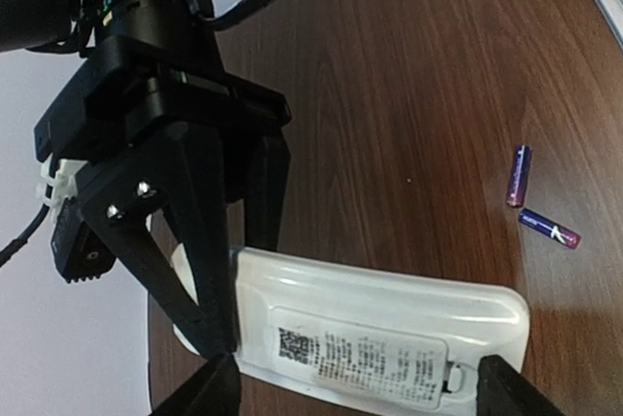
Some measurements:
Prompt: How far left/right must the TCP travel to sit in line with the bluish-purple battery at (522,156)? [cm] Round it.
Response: right: 12

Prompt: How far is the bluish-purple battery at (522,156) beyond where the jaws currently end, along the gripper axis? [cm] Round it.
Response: 18

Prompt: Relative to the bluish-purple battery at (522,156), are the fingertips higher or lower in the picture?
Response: lower

